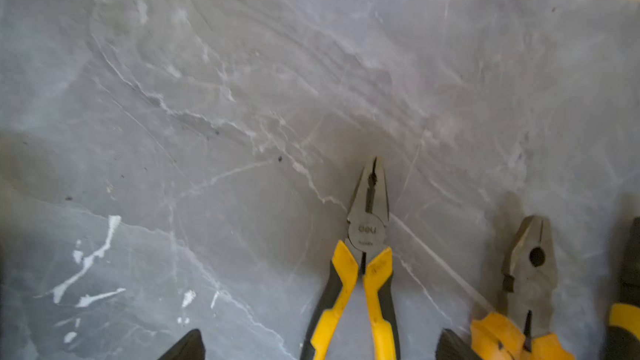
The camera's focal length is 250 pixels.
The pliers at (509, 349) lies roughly 106 millimeters from the fingertips.
